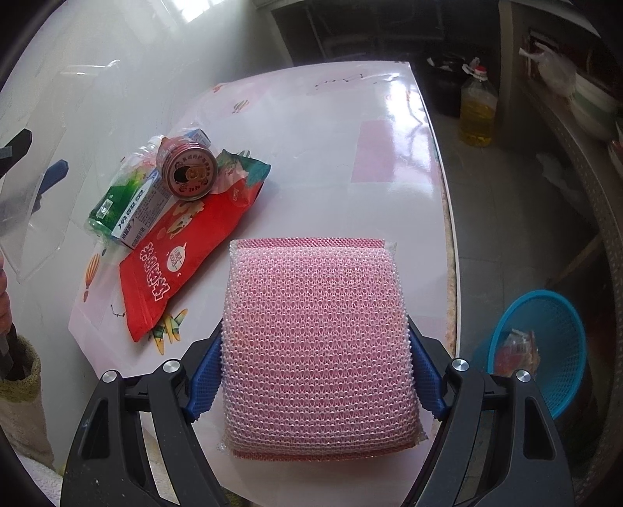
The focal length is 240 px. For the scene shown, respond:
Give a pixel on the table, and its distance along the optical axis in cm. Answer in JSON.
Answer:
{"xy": [350, 136], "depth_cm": 22.0}

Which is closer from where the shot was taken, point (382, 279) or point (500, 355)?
point (382, 279)

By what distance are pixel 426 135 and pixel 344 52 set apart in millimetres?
1475

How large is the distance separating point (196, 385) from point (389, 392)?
6.8 centimetres

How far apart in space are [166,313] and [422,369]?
0.205 meters

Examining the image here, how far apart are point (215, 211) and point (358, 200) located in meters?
0.139

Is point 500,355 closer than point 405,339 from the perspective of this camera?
No

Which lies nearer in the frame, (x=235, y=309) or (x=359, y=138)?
(x=235, y=309)

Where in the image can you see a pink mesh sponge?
[317, 346]

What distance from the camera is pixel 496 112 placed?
2.046ft

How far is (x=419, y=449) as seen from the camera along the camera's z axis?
0.087 m

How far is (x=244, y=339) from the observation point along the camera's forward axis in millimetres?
85

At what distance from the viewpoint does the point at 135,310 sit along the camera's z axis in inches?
7.22

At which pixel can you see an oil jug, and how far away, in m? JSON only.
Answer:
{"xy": [477, 109], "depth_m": 0.635}

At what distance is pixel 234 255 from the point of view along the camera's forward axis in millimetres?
107

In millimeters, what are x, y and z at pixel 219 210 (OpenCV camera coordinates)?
(-96, -46, 218)

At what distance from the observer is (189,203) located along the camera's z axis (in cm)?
24.6

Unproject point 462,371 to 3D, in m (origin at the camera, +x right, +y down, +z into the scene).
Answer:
(0.049, 0.039, 0.064)

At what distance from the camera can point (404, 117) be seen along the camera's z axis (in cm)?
21.5

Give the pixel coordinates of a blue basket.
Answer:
[545,346]

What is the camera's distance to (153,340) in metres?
0.172
